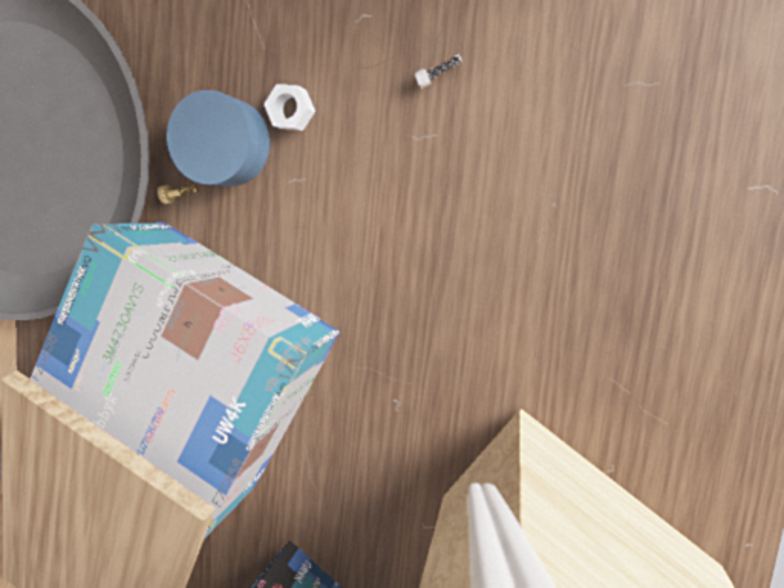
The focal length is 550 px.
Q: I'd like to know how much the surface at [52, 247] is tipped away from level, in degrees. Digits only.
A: 0
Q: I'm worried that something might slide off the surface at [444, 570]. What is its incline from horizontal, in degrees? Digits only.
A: 90
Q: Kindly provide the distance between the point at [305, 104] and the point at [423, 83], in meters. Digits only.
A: 0.06
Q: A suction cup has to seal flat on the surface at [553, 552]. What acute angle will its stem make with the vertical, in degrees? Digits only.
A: 90
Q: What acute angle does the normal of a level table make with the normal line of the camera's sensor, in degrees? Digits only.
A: 15
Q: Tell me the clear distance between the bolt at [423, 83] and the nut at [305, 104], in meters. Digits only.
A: 0.05
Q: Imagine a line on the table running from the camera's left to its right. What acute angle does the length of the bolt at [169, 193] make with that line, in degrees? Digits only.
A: 9
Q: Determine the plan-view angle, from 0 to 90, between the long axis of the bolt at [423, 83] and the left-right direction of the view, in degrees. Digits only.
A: 25
